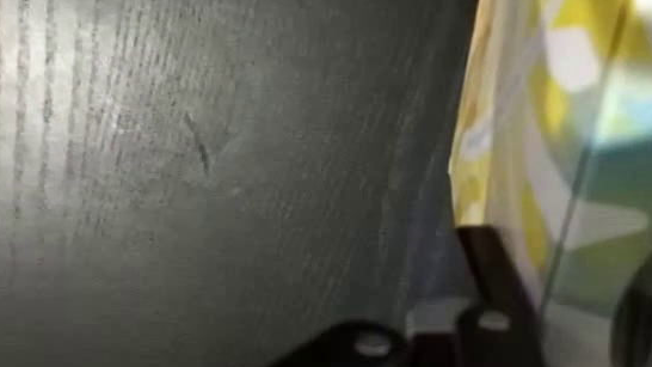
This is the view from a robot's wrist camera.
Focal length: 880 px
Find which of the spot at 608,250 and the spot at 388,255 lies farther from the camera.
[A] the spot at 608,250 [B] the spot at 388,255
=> [B]
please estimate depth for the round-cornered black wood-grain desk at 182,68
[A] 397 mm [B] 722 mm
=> [A]
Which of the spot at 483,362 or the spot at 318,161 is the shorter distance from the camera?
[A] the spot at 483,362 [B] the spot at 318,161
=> [A]
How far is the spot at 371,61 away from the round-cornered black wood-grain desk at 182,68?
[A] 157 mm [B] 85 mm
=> [B]
